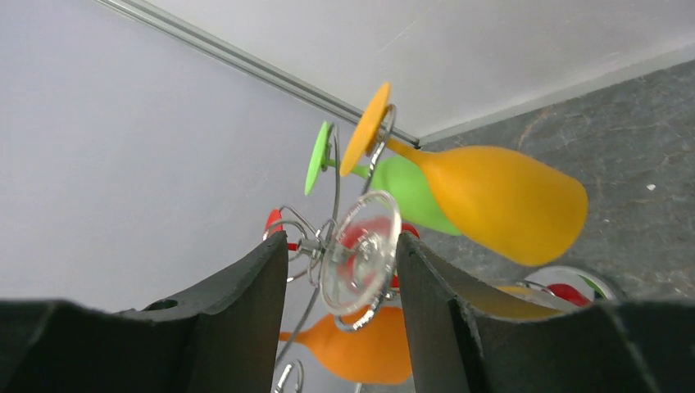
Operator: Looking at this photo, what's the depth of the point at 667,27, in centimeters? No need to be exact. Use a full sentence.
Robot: The point at 667,27 has a depth from the camera of 40 cm.
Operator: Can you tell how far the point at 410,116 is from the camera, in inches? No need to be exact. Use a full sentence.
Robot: The point at 410,116 has a depth from the camera of 31 in.
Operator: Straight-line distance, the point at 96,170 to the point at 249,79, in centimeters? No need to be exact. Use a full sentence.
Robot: In the real scene, the point at 96,170 and the point at 249,79 are separated by 33 cm, point to point.
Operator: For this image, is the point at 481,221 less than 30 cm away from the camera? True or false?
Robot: True.
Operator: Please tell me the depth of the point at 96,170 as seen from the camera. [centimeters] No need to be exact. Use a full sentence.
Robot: The range from the camera to the point at 96,170 is 62 cm.
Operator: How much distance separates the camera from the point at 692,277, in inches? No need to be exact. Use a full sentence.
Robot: In this image, the depth of the point at 692,277 is roughly 13 in.
